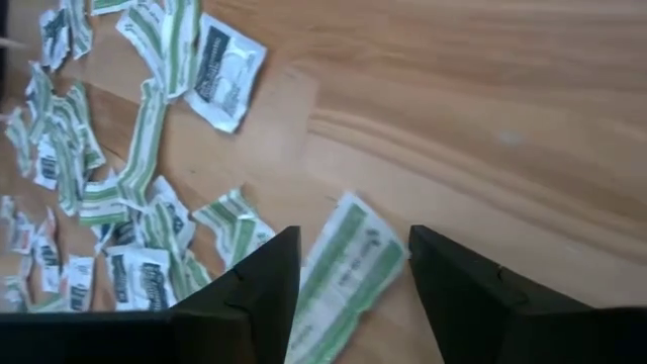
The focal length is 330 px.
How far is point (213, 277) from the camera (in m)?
0.17
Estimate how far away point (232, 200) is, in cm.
15.9
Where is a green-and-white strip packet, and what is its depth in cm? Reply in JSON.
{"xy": [135, 176], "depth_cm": 20.8}
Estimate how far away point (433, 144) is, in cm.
10.4
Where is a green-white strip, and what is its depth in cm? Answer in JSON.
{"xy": [84, 40], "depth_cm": 27.4}
